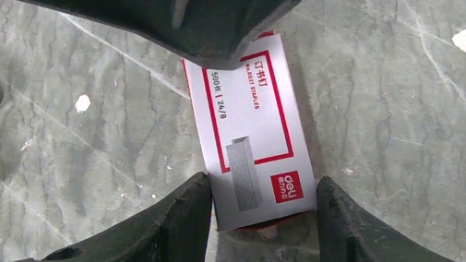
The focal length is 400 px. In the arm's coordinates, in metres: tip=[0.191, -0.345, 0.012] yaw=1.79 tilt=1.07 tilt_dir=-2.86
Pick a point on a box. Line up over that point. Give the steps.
Box: at (250, 128)
Spot straight below the gripper: (264, 184)
Error right in the image ≈ -0.005 m
Error up in the image ≈ 0.021 m
Image right, in the arm's axes = (cos(yaw), sin(yaw)) = (cos(1.79), sin(1.79)) = (-0.217, 0.976)
Image up, in the arm's axes = (-sin(yaw), cos(yaw)) = (-0.976, -0.217)
Move = error right × image right + error up × image up = -0.005 × (-0.217, 0.976) + 0.021 × (-0.976, -0.217) = (-0.019, -0.009) m
Target = tip + move = (0.191, -0.345) + (-0.019, -0.009) = (0.172, -0.354) m
Distance to move = √((-0.019)² + (-0.009)²) = 0.021 m
Lined up before the move (within 0.02 m)? 0.021 ≥ 0.02, so no
